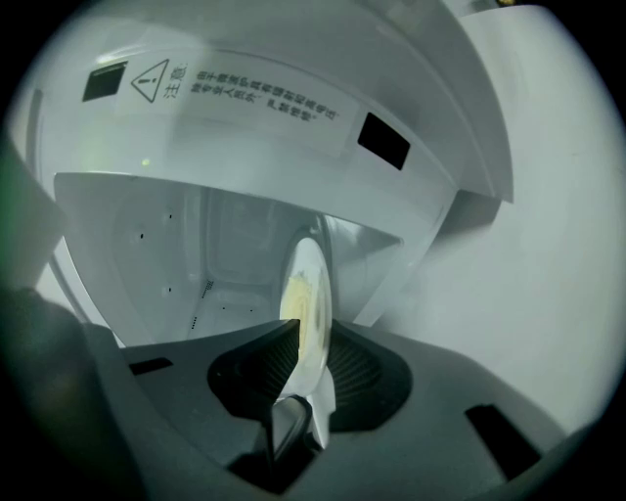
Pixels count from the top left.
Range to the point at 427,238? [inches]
The camera is 2.9 inches from the point at 427,238.

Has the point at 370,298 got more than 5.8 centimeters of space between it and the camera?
Yes

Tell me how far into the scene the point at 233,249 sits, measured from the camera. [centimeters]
About 30.3 centimeters from the camera.

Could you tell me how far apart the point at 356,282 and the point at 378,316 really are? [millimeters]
The distance is about 37 millimeters.

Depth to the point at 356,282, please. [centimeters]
About 10.2 centimeters.

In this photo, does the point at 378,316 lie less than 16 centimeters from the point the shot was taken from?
Yes

